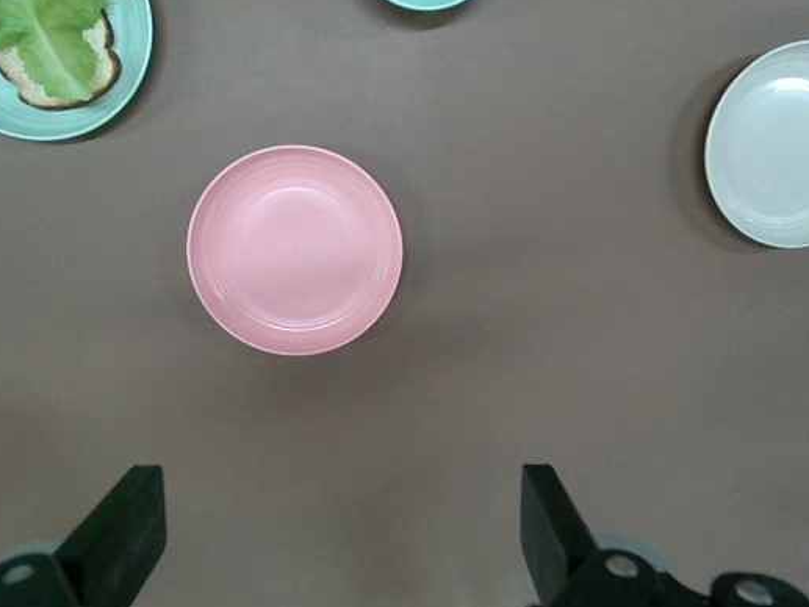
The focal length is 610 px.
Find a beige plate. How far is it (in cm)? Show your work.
Pixel: (795, 143)
Endpoints: (791, 43), (791, 247)
Span in pixels = 247 - 43 = 204 px
Actual span: about 19.6 cm
Distance = focal length * actual span / span in pixels = 610 * 19.6 / 204 = 58.6 cm
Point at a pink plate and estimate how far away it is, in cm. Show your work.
Pixel: (293, 249)
Endpoints: (186, 251), (402, 251)
Span in pixels = 402 - 186 = 216 px
Actual span: about 19.9 cm
Distance = focal length * actual span / span in pixels = 610 * 19.9 / 216 = 56.2 cm
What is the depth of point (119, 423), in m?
0.60
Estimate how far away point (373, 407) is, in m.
0.62
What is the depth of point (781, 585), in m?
0.10
